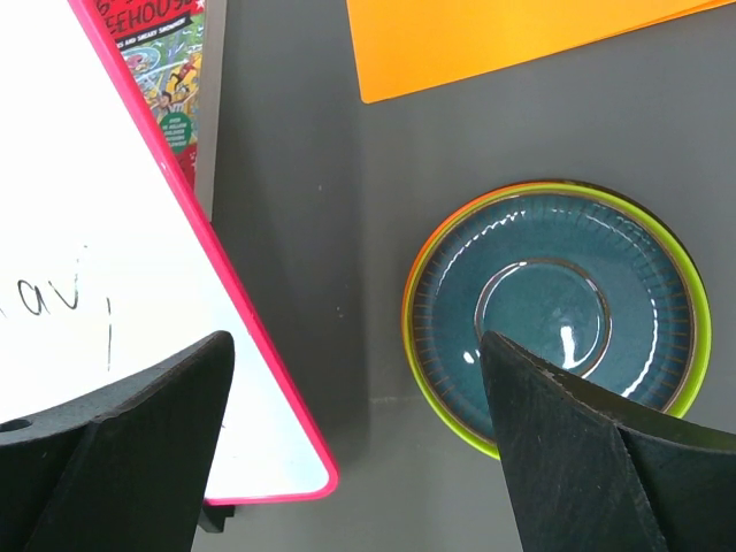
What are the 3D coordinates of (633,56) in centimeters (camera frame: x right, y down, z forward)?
(15.6, -13.1, 26.2)

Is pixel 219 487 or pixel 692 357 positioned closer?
pixel 692 357

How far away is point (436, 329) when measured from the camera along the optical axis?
0.259m

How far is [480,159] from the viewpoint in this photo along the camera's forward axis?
282 millimetres

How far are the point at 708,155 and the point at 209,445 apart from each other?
0.949ft

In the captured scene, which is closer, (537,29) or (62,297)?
(62,297)

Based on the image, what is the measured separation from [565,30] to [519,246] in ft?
0.454

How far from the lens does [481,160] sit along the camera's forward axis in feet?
0.923

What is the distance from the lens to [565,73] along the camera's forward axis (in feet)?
0.891

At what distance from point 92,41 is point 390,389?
0.229 m

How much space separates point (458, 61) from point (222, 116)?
0.567ft

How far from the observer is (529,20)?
0.909 feet

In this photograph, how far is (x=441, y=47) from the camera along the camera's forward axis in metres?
0.292

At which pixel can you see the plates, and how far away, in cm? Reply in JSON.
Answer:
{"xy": [559, 327], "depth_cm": 24.8}

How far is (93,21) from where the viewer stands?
137 millimetres

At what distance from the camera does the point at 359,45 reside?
1.008 ft

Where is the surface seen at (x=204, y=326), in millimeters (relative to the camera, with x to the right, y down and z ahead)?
(-72, 20, 198)

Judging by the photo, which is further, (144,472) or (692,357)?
(692,357)
